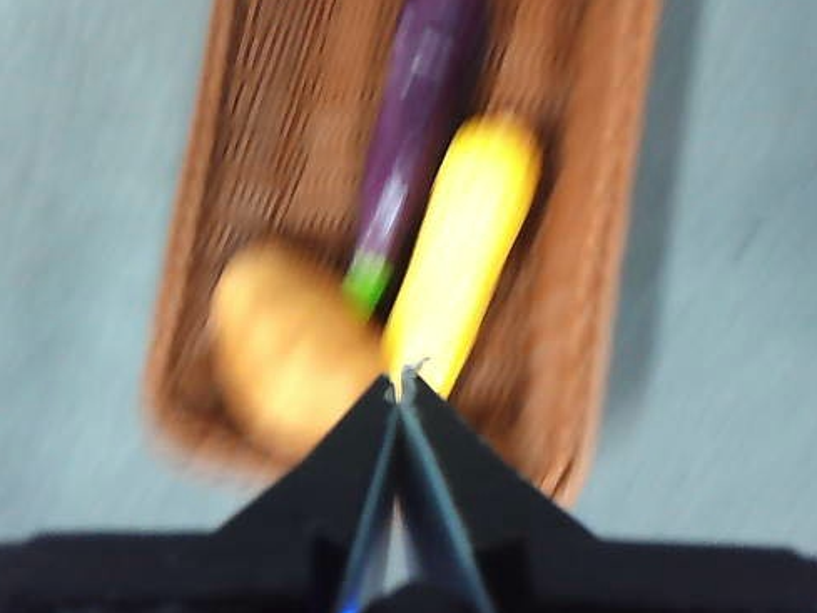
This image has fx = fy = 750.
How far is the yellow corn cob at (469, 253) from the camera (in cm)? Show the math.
Real size ≈ 3.9 cm
Endpoints: (418, 232), (503, 267)
Size in pixels = √((503 - 418)² + (267 - 232)²) = 92 px
Distance from the camera = focal length × real size / size in pixels = 750 × 3.9 / 92 = 31.8 cm
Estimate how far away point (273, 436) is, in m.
0.313
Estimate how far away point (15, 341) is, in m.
0.421
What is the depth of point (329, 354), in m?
0.293
